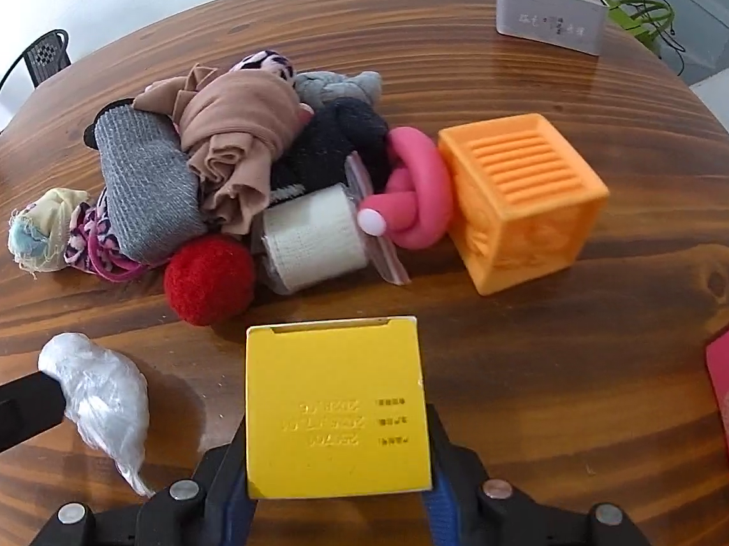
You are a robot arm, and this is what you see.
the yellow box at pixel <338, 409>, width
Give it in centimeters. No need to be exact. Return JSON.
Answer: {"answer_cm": 4}
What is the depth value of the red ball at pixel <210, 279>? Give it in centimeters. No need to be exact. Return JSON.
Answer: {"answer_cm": 15}
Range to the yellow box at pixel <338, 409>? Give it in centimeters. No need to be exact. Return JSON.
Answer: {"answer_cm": 9}
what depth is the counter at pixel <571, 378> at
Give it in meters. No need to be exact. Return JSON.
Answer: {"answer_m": 0.14}
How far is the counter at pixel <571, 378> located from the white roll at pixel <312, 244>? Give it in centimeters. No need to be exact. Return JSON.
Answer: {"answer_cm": 12}
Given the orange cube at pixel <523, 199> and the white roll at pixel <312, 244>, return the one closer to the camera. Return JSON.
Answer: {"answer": "orange cube"}
